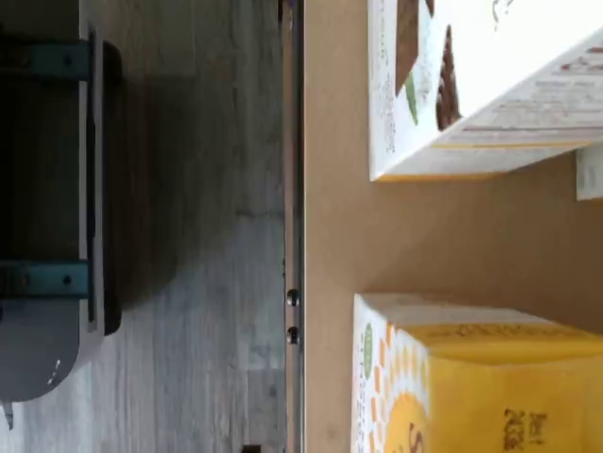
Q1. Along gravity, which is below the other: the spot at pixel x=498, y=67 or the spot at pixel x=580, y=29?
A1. spot at pixel x=498, y=67

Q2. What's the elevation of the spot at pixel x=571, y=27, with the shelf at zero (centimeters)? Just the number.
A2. 17.8

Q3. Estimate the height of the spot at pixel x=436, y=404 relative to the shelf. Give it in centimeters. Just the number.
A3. 13.5

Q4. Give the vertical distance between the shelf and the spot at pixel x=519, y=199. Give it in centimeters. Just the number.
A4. 0.0

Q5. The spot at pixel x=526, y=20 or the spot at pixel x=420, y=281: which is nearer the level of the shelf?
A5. spot at pixel x=420, y=281

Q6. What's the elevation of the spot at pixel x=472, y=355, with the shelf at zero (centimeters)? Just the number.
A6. 13.4

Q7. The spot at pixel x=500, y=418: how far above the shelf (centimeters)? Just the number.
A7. 13.8

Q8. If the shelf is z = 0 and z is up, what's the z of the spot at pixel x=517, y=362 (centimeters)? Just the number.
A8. 13.7

